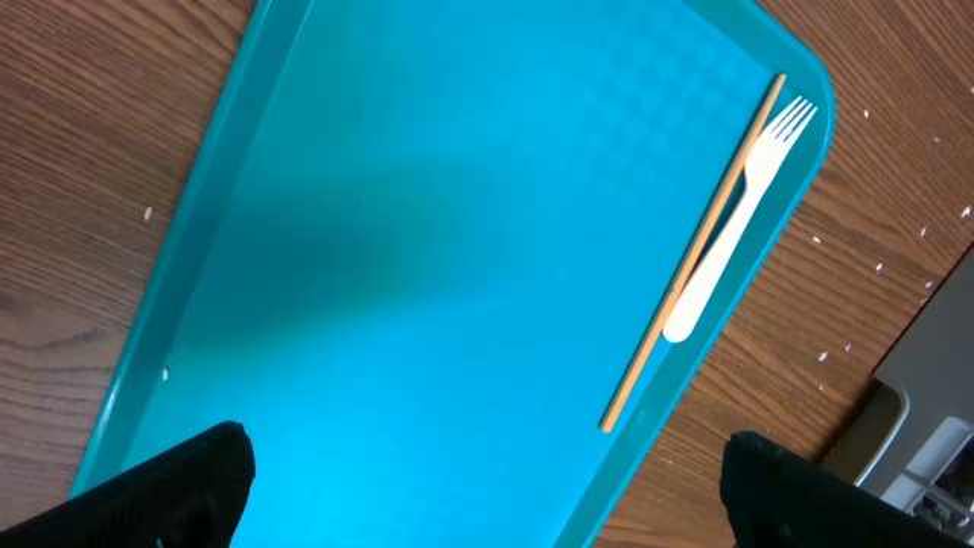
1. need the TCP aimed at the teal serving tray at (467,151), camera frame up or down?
up
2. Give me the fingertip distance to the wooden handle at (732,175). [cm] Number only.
26.0
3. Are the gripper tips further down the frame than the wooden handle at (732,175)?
yes
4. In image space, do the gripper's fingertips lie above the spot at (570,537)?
yes
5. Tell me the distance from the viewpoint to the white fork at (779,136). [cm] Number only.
29.0
